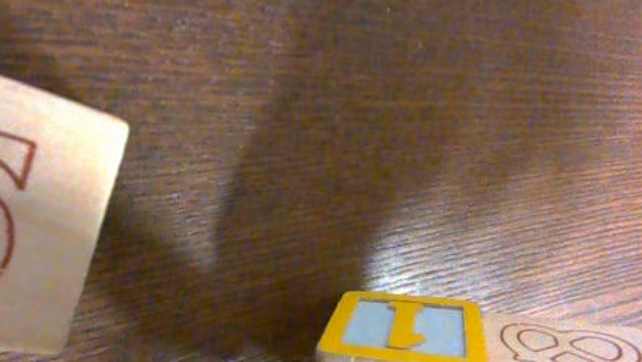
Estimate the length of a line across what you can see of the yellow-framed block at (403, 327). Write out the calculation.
Physical size ≈ 3.0 cm
Edge pixels: (330, 318), (483, 338)
Size in pixels = sqrt((483 - 330)^2 + (338 - 318)^2) = 154 px
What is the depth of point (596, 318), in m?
0.17
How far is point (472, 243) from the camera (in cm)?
13.0
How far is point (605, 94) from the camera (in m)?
0.15
